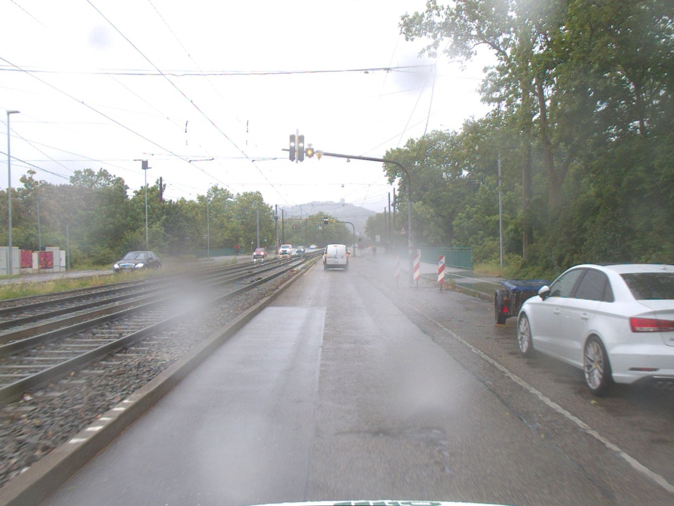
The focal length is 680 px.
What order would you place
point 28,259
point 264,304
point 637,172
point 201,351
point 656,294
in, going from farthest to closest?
point 28,259 → point 637,172 → point 264,304 → point 201,351 → point 656,294

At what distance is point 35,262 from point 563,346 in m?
41.5

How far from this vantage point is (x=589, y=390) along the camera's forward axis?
7141mm

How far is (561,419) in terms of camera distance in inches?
246

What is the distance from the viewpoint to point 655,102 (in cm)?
2287

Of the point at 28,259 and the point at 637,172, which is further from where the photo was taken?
the point at 28,259

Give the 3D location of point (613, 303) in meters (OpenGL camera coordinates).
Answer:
(3.00, -0.52, -7.33)

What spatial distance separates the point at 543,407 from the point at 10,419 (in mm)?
4983

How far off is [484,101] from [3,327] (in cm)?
1848

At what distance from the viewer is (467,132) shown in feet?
101

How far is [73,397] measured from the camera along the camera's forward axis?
7003mm

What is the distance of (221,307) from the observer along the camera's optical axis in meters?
17.3

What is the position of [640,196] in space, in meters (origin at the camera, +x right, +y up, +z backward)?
(9.00, 1.61, -20.00)

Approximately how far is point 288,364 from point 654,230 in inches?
522

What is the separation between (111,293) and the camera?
23.9 metres

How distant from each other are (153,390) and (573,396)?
4.39 metres

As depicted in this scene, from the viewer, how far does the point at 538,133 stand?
962 inches

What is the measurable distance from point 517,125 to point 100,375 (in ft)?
62.6

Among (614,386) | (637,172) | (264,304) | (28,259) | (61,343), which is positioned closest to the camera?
(614,386)

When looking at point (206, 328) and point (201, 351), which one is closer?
point (201, 351)

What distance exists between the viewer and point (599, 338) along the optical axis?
7.56m

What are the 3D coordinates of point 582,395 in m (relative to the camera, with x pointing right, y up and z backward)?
(2.61, -1.44, -7.17)

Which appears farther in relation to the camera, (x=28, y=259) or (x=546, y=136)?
(x=28, y=259)
